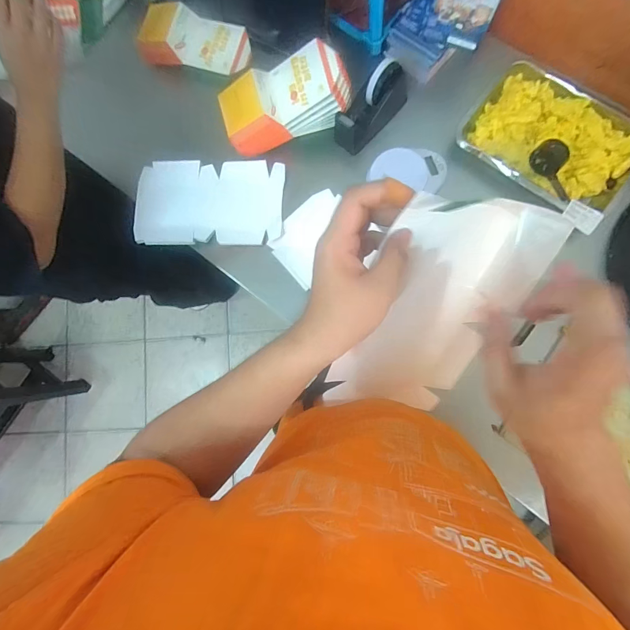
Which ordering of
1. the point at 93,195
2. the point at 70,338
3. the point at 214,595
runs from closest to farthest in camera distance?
the point at 214,595 → the point at 93,195 → the point at 70,338

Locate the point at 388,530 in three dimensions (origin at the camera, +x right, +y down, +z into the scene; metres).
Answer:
(0.051, 0.149, 0.244)

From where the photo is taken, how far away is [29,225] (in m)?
0.514

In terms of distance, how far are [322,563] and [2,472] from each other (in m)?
2.192

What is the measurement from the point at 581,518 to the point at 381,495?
158mm

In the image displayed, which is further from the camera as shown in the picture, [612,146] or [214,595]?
[612,146]

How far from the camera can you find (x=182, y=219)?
29.37 inches

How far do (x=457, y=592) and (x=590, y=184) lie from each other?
0.715 meters

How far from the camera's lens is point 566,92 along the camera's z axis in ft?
2.136

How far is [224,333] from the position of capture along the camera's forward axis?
5.321 feet

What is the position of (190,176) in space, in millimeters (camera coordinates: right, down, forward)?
(-263, -293, 747)

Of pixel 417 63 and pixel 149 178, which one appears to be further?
pixel 149 178

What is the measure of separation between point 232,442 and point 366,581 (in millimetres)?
181

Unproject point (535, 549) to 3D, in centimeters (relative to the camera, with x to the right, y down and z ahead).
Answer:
(16.6, 17.6, 26.5)

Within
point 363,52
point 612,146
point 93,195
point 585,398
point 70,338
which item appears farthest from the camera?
point 70,338

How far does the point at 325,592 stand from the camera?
185mm

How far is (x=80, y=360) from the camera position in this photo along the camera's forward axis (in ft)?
5.503

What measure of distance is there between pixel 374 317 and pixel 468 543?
0.583 feet

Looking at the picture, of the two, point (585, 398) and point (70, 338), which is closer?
point (585, 398)

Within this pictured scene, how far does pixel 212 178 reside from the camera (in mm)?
747

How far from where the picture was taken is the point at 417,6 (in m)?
0.630

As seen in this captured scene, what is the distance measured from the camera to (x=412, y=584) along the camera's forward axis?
0.205 metres

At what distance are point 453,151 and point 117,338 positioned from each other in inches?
63.33
